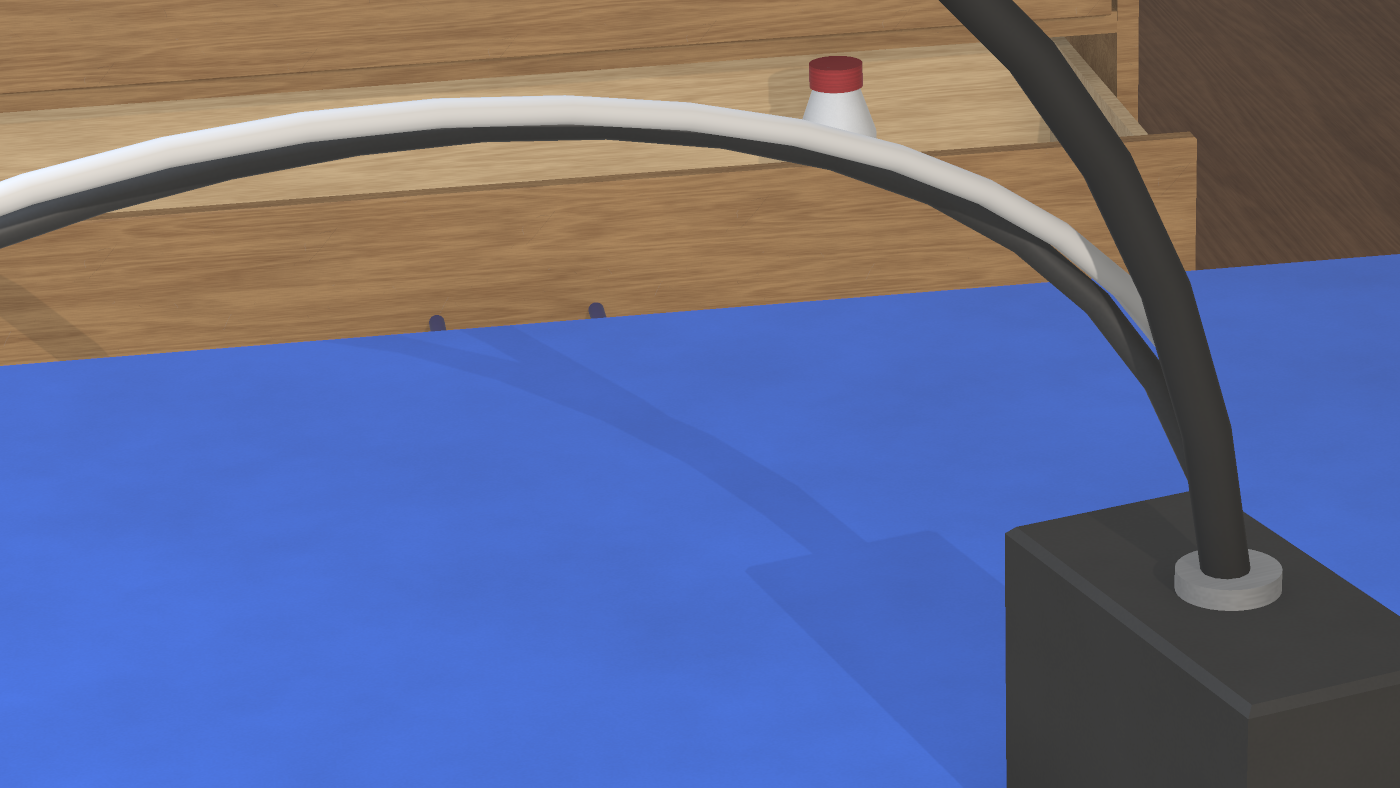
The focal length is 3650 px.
### Let me check the distance from point column 1030, row 94 to point column 1264, row 605. Answer in inches.
Looks like 5.3 inches.

### how far away is point column 603, row 390 from the camera in this shot
Answer in inches.
It's roughly 46.2 inches from the lens.

### At what distance from the camera does point column 1030, row 94 appear? Answer in inches.
Its depth is about 29.8 inches.

### Which is closer to where the photo was taken from, point column 431, row 45 or point column 1355, row 716?
The closer one is point column 1355, row 716.

### Depth difference? point column 1211, row 257 vs. point column 1179, row 393. Answer in inches.
It's 107.2 inches farther away.

